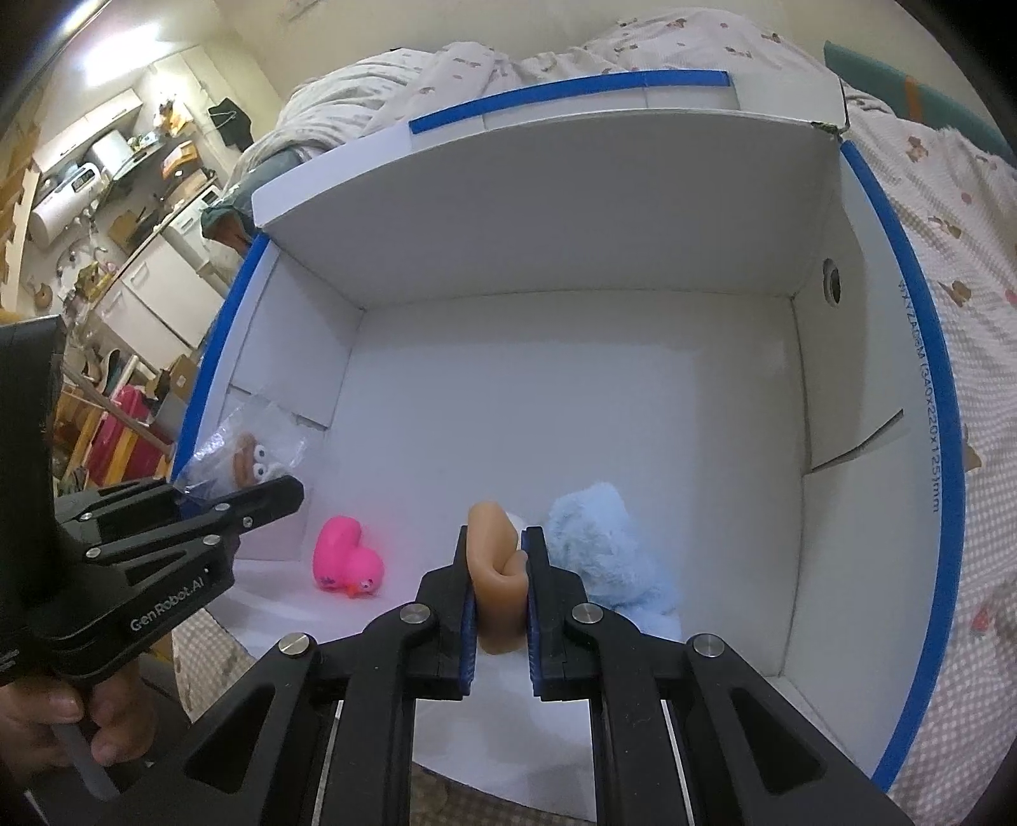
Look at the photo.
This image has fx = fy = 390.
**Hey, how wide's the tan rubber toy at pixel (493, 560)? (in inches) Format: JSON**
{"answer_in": 0.5}

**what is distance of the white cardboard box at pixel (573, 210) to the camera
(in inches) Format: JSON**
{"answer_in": 6.8}

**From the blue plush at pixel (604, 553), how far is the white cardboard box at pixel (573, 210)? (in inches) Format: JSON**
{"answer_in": 6.4}

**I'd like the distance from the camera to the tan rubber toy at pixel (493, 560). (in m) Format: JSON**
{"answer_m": 0.093}

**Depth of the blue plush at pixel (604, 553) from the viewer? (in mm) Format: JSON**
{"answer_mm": 140}

